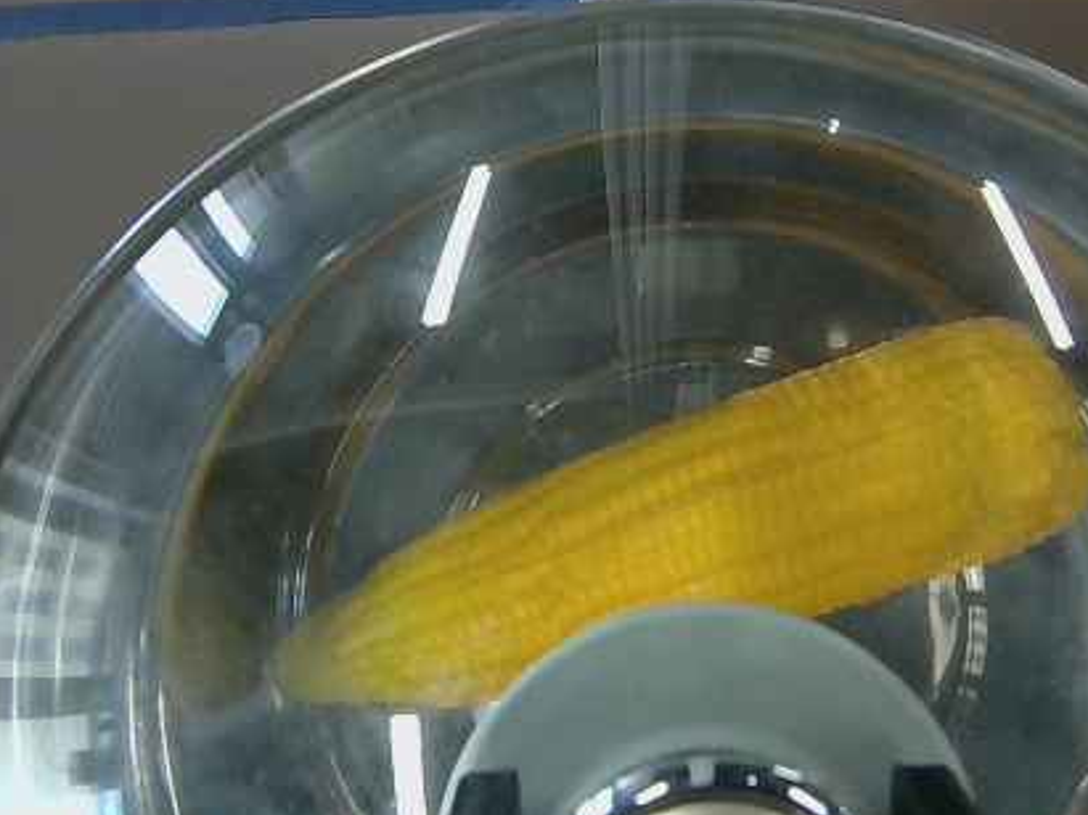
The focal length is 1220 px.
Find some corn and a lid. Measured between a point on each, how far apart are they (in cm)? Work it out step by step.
Corn: pixel (739, 517), depth ~ 24.3 cm
Lid: pixel (634, 279), depth ~ 26.5 cm
Offset in the image plane ~ 5.3 cm
Depth offset = 26.5 - 24.3 = 2.2 cm
Distance = sqrt(offset in the image plane**2 + depth offset**2) = sqrt(5.3**2 + 2.2**2) = 5.7 cm
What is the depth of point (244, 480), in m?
0.253
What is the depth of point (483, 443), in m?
0.289
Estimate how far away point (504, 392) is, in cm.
28.5
